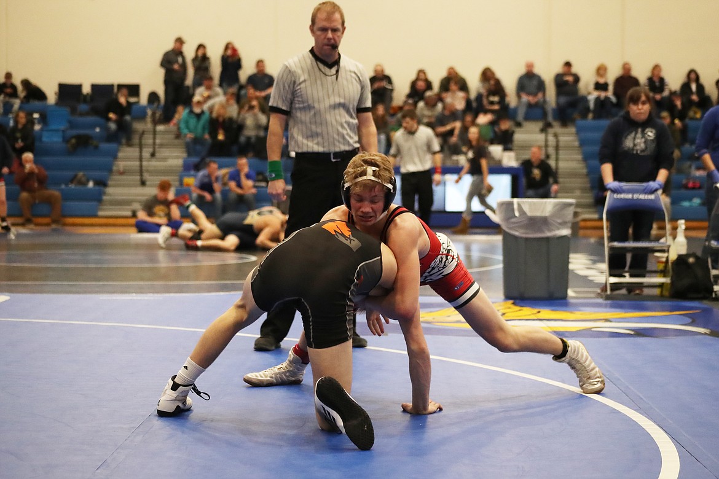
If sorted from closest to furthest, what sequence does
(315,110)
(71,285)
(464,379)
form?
(464,379) → (315,110) → (71,285)

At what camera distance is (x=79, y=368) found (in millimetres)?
3727

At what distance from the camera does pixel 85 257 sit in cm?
921

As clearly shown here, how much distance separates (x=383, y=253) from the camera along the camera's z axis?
292 cm

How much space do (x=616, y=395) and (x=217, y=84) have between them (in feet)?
53.5

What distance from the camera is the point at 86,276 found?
7.35 m

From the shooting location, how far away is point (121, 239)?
481 inches

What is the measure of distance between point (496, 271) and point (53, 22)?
1521 centimetres

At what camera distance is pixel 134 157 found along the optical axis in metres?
17.3

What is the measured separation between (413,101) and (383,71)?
0.97 m

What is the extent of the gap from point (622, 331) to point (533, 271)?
140 centimetres

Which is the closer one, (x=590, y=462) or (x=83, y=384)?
(x=590, y=462)

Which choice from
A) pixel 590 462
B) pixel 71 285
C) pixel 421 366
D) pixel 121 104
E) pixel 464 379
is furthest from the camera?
pixel 121 104

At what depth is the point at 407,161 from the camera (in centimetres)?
977

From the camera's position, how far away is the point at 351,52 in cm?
1870

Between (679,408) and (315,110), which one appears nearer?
(679,408)

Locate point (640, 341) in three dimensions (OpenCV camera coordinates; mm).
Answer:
(1564, 566, 4500)

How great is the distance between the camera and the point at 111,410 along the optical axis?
3.04 m

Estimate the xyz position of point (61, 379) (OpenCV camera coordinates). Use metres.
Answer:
(-1.29, 0.61, 3.51)

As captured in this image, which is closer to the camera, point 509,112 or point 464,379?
point 464,379

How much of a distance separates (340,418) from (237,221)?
7741mm

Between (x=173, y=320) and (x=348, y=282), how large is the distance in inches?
102

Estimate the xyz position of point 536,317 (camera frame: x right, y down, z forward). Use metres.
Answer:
(1.16, 0.51, 5.30)
